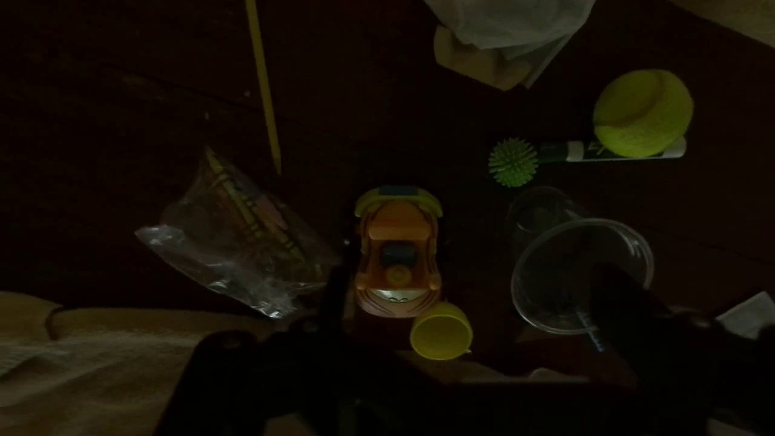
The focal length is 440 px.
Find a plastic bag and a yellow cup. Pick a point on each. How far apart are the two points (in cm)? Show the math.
Plastic bag: pixel (236, 236), depth: about 39.4 cm
Yellow cup: pixel (442, 333), depth: about 42.9 cm
Difference in the image plane: about 21.0 cm
Depth difference = 42.9 - 39.4 = 3.5 cm
Straight-line distance = sqrt(difference in the image plane^2 + depth difference^2) = sqrt(21.0^2 + 3.5^2) = 21.3 cm
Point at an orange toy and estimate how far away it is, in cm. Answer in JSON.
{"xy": [398, 242], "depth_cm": 35.3}
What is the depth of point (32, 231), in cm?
41.2
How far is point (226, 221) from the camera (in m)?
0.390
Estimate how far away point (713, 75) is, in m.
0.344
